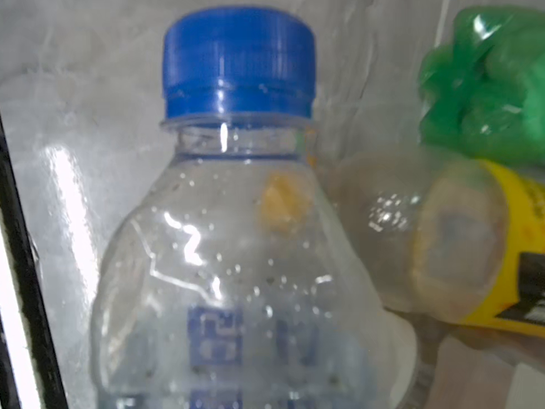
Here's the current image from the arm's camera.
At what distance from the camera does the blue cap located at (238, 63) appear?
7.1 cm
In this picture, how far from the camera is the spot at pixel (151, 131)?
18.4 cm
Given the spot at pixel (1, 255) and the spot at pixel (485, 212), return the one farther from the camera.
The spot at pixel (1, 255)
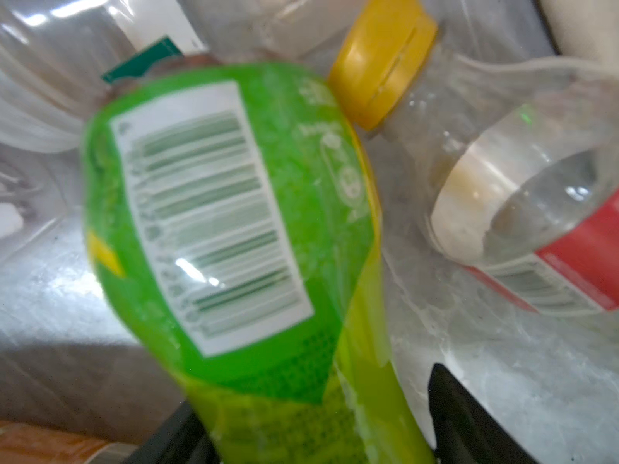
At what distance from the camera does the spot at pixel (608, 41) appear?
9.4 cm
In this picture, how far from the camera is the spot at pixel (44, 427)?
11.2 cm
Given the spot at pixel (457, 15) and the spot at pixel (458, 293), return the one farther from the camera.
The spot at pixel (458, 293)
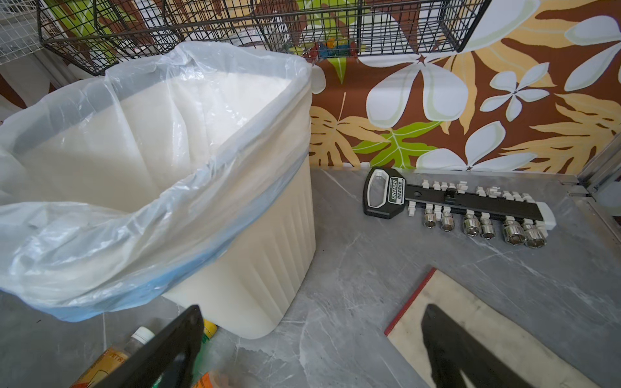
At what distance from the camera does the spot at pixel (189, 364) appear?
8.7 cm
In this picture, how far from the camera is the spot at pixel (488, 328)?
28.5 cm
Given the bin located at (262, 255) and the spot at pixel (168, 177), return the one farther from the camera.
The spot at pixel (168, 177)
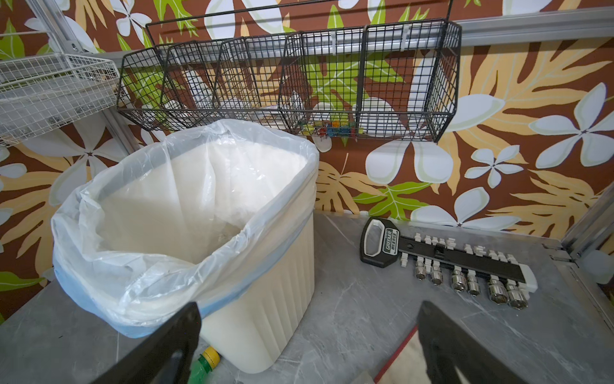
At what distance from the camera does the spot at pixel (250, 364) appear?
30.5 cm
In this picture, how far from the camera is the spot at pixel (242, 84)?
48.9 cm
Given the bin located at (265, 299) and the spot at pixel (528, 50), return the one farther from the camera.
The spot at pixel (528, 50)
